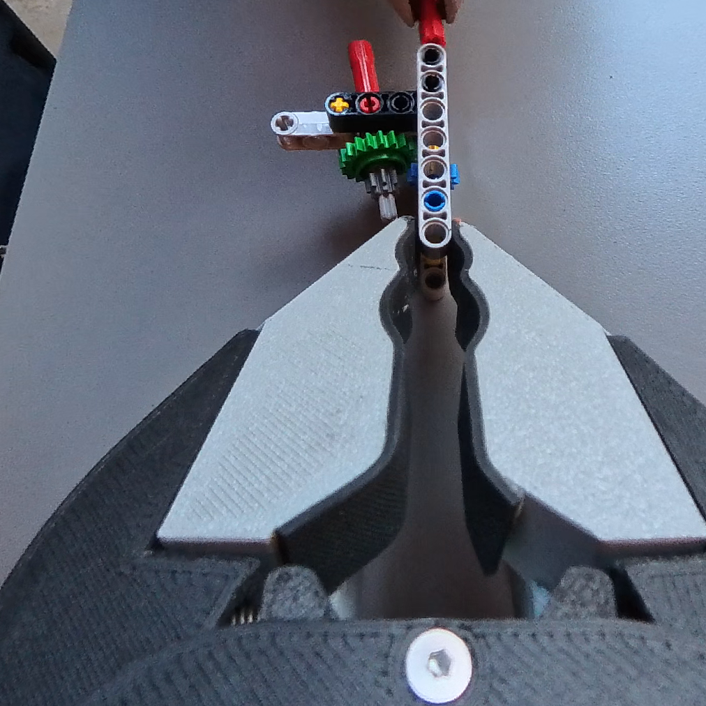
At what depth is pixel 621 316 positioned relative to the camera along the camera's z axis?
136mm

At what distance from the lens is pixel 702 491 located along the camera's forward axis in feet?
0.218

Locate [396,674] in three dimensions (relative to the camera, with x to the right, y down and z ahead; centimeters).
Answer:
(0.5, 2.7, 5.4)

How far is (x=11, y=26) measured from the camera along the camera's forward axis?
362 mm

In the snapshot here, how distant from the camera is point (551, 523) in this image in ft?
0.219

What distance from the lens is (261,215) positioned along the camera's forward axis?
194 millimetres

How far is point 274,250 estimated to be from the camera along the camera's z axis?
0.619ft

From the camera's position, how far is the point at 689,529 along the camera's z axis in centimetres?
6.3

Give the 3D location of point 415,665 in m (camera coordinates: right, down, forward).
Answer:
(0.006, 0.027, 0.055)

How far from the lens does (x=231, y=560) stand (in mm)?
69

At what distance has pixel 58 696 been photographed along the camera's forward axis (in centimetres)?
6.0
